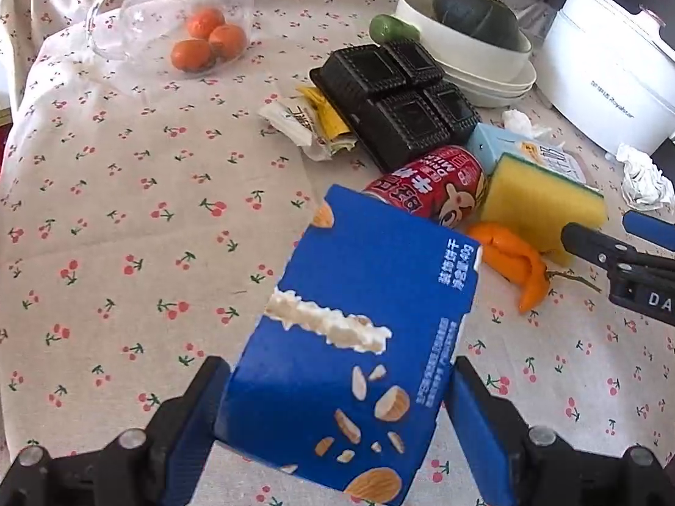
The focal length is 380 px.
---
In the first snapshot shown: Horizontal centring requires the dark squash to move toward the left.
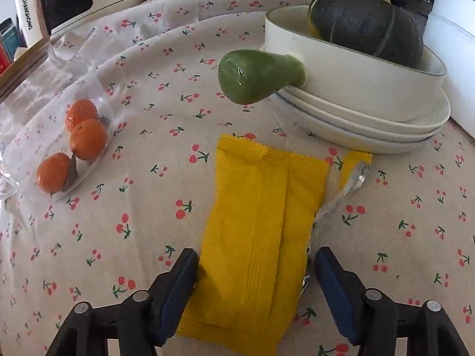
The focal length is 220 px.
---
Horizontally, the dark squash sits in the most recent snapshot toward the right.
